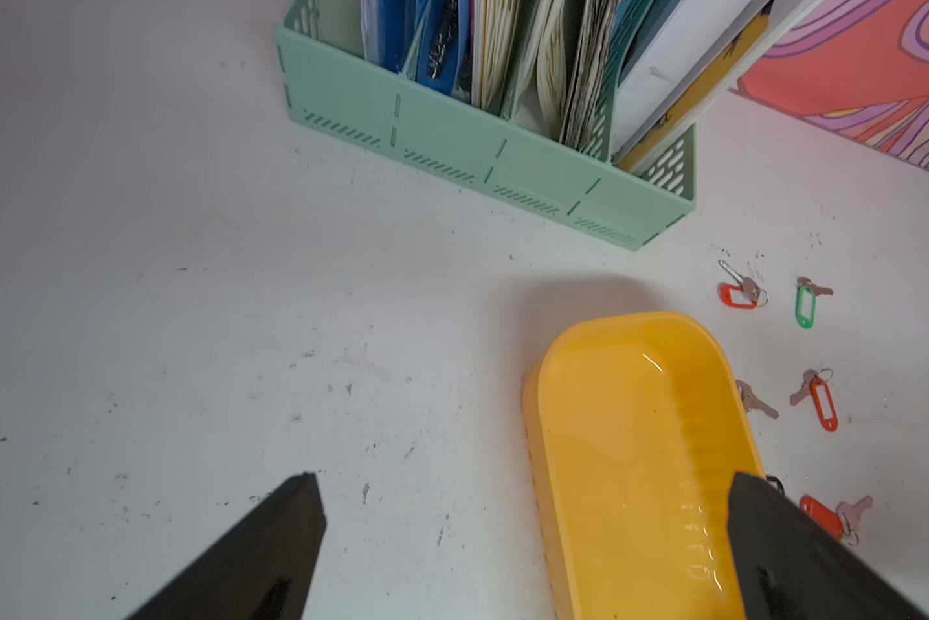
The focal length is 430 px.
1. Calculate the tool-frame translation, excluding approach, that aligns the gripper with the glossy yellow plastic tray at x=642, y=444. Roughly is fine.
10 centimeters to the right, 20 centimeters down
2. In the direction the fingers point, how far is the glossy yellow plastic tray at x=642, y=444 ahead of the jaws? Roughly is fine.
19 centimeters
